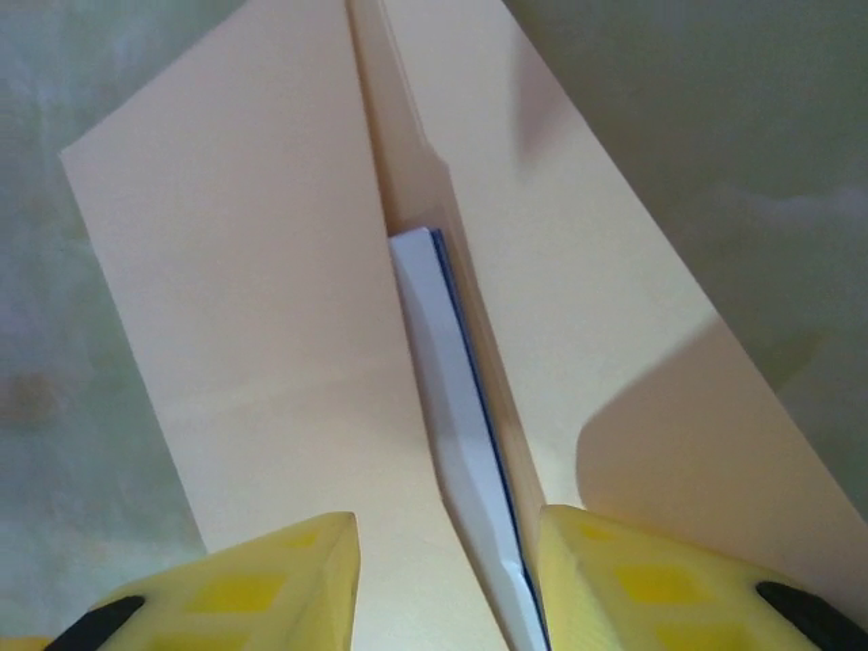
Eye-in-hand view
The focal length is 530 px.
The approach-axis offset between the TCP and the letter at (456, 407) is 2.3 cm.
